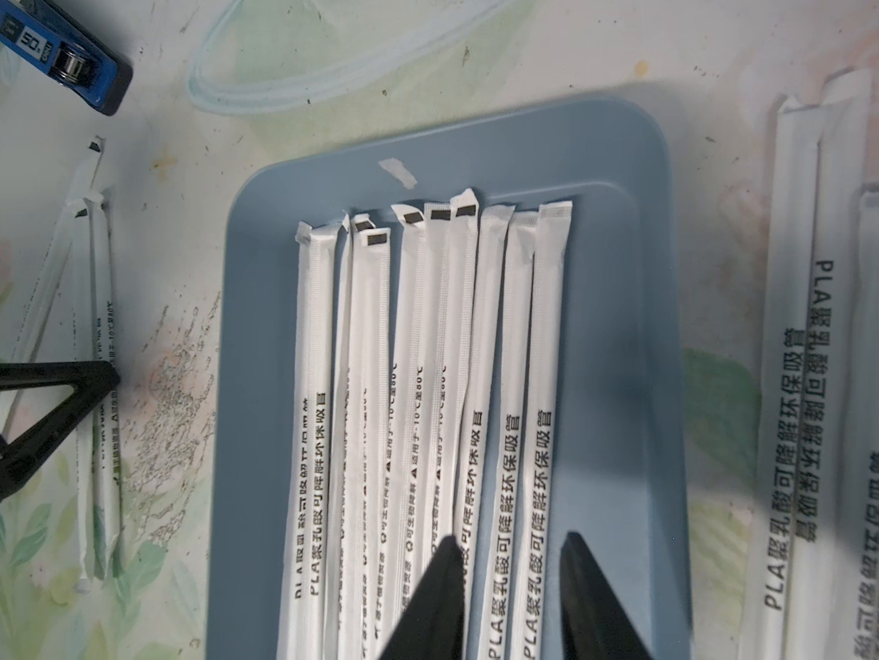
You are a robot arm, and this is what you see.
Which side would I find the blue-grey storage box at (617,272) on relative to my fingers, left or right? Right.
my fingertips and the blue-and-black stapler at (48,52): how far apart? 39 cm.
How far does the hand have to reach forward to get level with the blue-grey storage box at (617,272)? 9 cm.
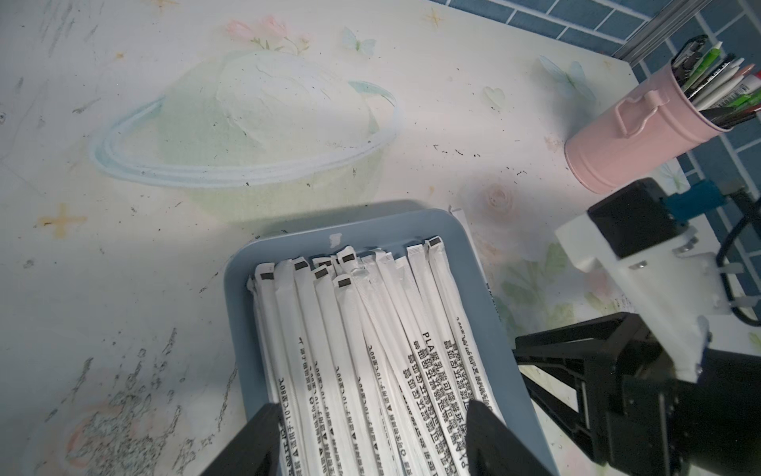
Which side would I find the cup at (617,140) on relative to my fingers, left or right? Right.
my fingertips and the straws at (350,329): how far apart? 11 cm.
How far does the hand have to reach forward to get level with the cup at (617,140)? 27 cm.
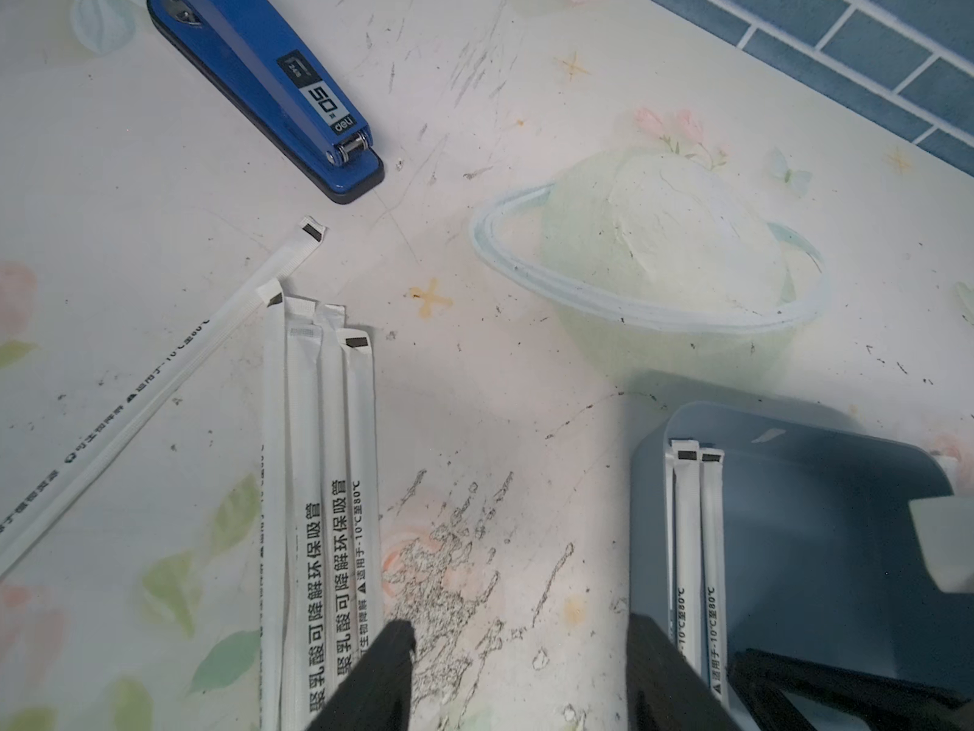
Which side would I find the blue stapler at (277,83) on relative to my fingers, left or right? Left.
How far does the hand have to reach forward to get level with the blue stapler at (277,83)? 17 cm.
